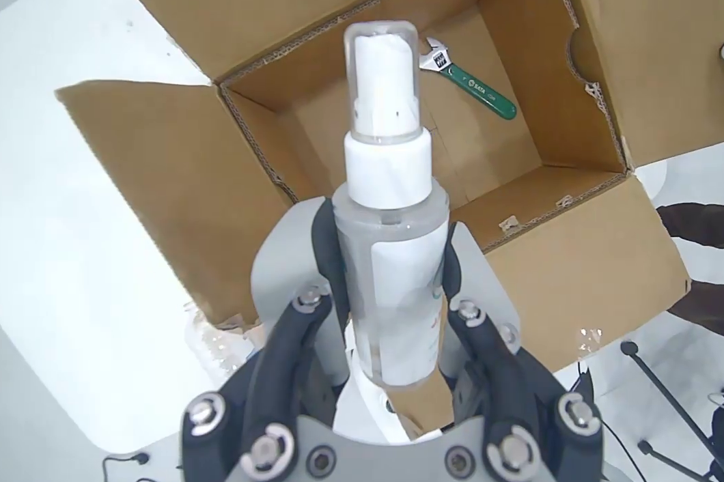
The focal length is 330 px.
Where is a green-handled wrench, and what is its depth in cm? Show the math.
Pixel: (470, 87)
Edge pixels: (426, 53), (516, 106)
Span in the image = √((516 - 426)² + (106 - 53)²) = 104 px
Physical span ≈ 13.5 cm
Depth = focal length · physical span / span in the image = 330 · 13.5 / 104 = 42.8 cm
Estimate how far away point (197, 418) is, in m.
0.067
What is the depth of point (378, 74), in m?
0.083
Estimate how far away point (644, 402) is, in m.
1.388
